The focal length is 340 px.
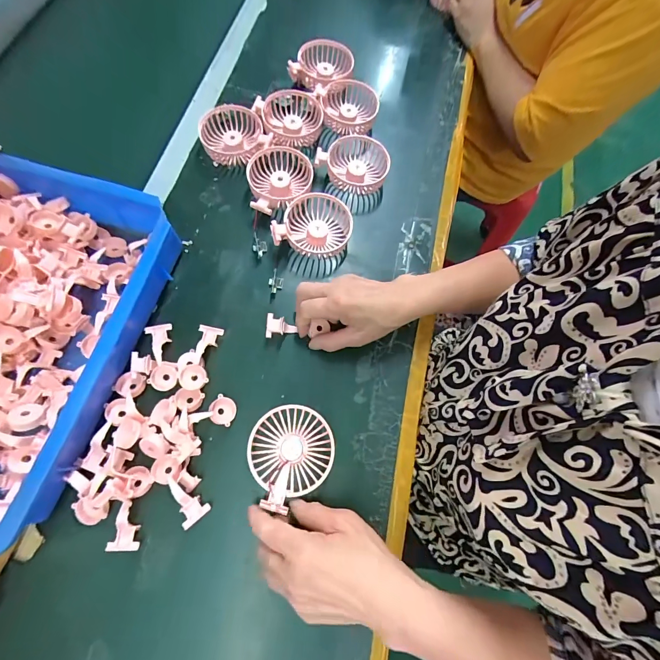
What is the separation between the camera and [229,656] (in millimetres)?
337

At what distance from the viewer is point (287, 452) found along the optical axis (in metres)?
0.38

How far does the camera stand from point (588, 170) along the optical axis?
4.415 feet

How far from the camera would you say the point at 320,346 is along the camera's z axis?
0.41 meters

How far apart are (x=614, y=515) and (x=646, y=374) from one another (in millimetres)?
80

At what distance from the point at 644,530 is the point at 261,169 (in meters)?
0.53

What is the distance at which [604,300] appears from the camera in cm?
22.7

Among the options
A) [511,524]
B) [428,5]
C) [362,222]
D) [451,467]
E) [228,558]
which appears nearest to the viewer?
[511,524]

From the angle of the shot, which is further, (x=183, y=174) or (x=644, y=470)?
(x=183, y=174)

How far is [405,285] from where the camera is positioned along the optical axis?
0.40 meters

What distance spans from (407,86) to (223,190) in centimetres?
34.5

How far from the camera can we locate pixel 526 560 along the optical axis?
0.24 m

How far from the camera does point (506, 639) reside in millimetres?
270

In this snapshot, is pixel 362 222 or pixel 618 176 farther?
pixel 618 176

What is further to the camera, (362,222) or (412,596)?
(362,222)

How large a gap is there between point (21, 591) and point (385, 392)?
1.341 ft

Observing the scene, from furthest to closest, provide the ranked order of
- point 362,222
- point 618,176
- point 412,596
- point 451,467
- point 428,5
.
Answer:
point 618,176 > point 428,5 > point 362,222 > point 451,467 > point 412,596

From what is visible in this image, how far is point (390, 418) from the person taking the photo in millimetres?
407

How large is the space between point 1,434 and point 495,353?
468 mm

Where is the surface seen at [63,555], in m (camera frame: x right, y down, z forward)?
(-0.263, 0.223, 0.339)

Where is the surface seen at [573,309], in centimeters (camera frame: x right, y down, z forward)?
(17.4, -1.4, 24.5)

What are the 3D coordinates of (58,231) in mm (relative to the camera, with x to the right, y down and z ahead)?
(-317, -115, 400)

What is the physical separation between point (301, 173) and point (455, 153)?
25.5 centimetres
